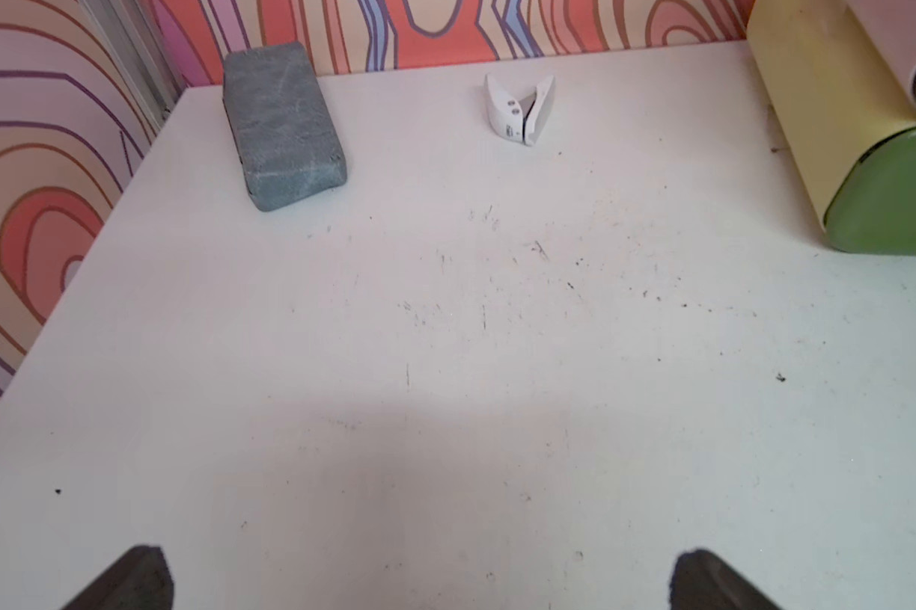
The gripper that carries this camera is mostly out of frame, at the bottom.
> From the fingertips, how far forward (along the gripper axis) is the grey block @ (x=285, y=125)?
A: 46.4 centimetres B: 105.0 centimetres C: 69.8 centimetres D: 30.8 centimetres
D
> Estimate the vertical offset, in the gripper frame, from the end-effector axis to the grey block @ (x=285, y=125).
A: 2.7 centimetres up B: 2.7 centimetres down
A
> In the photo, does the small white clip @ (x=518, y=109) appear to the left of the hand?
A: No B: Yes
A
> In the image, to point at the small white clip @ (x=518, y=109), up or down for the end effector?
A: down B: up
B
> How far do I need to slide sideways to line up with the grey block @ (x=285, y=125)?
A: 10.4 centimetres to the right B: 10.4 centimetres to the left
B
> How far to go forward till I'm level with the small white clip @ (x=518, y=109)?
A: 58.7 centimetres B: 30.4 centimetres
B
